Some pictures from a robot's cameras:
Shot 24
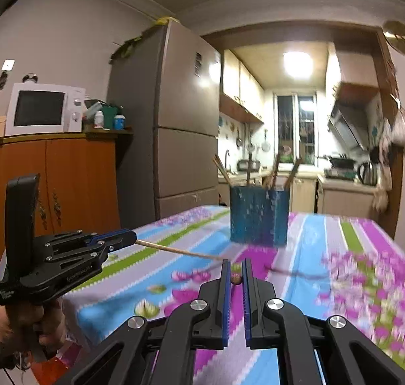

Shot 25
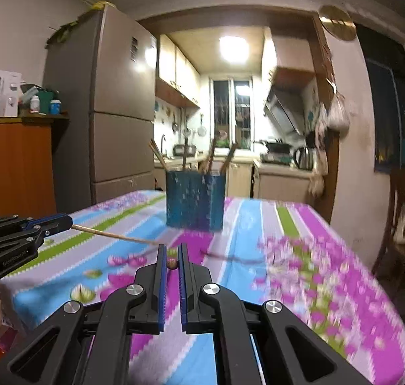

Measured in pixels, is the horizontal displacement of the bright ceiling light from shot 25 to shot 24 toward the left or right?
Right.
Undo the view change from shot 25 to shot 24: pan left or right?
Right.
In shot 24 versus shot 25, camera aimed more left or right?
Left.
